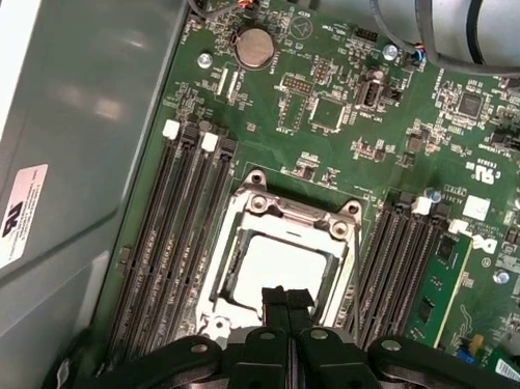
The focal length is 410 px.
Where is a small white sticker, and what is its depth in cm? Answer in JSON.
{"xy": [25, 194], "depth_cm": 11.6}
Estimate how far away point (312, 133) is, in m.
0.23
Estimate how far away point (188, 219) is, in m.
0.22
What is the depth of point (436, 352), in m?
0.10
